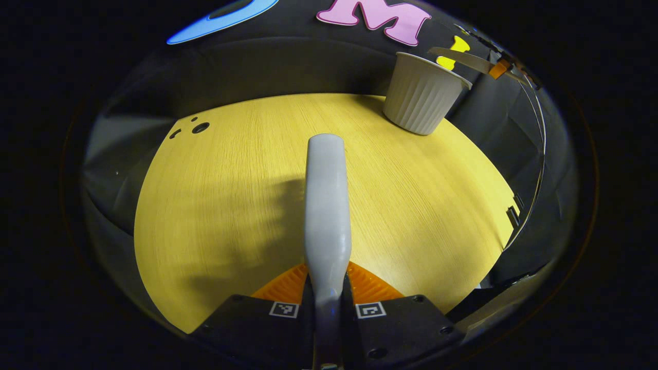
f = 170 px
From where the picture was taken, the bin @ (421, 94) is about 13 inches away.
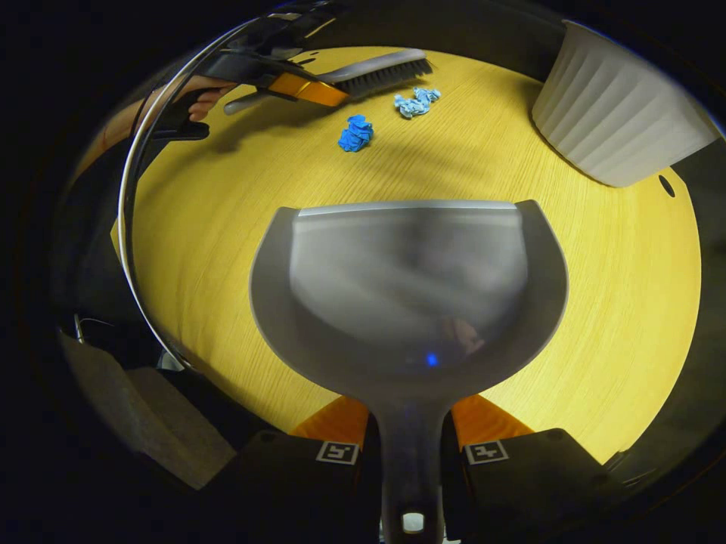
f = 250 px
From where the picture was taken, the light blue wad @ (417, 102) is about 7 inches away.
